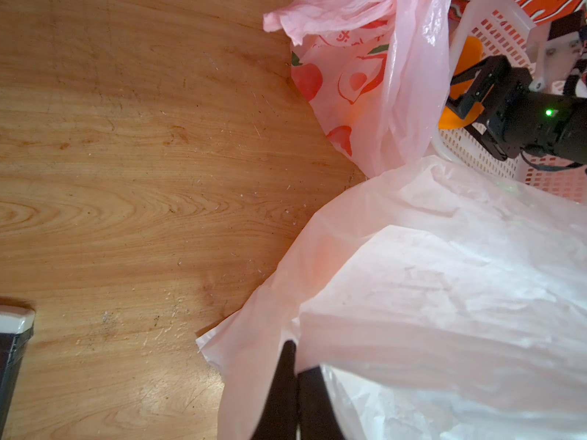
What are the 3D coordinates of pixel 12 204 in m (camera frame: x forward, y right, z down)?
(0.246, -0.275, -0.014)

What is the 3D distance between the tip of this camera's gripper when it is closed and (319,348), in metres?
0.01

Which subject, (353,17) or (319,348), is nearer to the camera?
(319,348)

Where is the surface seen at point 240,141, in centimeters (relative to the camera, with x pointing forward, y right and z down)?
(31.6, -6.7, -9.5)

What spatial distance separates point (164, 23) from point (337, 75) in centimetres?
21.5

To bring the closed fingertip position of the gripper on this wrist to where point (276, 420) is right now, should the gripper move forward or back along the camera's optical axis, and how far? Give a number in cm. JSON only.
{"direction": "back", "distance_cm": 3.5}

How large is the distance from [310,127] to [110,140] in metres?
0.24

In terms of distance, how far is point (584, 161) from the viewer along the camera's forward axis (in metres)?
0.25

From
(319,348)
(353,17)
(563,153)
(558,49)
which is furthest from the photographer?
(558,49)

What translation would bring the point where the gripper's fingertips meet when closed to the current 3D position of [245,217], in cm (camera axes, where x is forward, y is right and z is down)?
(22.0, -6.3, -5.2)

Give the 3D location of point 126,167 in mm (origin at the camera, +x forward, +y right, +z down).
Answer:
(276, -186, -56)

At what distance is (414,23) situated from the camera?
202mm

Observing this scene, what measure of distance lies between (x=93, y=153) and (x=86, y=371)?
0.698 feet

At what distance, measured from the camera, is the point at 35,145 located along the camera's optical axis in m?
0.25

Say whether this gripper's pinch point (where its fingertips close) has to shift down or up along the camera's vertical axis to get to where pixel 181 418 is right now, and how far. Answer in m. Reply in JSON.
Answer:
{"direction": "down", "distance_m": 0.164}

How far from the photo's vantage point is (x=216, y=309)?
303mm

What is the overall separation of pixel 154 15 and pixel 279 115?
0.587ft

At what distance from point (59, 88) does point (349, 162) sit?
34.9cm

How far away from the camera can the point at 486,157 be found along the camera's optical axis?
1.477 feet

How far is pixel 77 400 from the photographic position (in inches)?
10.20

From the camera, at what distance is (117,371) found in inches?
10.67

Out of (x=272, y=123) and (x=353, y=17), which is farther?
(x=272, y=123)

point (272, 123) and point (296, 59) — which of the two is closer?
point (296, 59)

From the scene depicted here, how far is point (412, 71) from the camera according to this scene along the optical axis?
224mm

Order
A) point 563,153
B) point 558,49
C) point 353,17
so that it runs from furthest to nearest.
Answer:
1. point 558,49
2. point 563,153
3. point 353,17

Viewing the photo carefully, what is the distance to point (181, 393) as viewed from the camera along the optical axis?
0.29 m

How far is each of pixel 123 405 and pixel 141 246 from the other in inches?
6.25
